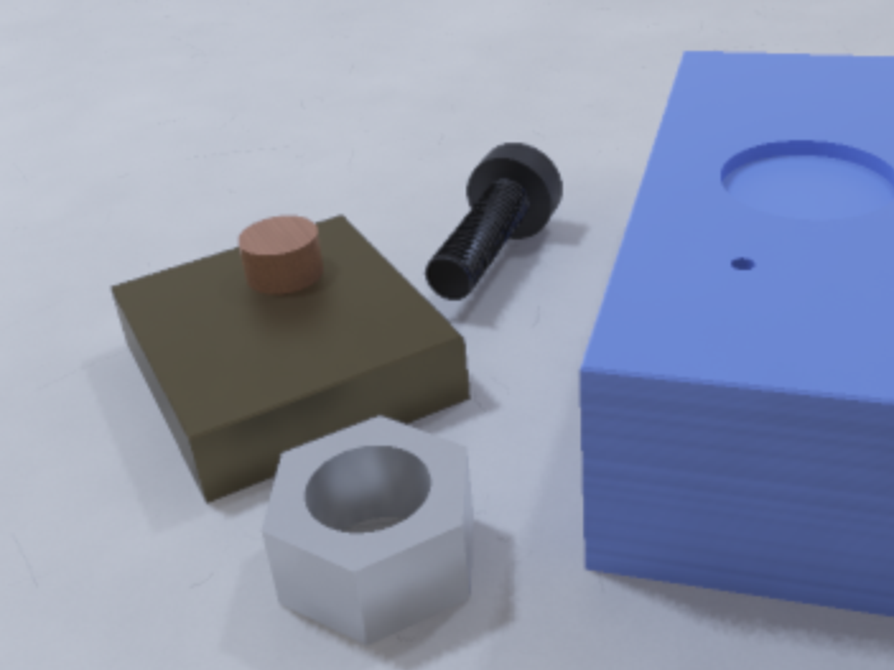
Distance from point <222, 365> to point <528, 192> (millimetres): 92
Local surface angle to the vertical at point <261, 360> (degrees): 90
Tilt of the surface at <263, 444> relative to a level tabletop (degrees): 90
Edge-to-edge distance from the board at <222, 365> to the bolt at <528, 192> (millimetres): 6
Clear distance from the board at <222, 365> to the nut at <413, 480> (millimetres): 15
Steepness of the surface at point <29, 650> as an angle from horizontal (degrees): 0
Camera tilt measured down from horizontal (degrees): 35
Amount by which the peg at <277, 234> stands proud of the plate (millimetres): 10
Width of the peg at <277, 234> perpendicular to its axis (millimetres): 17
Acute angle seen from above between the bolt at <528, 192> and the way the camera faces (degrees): 26
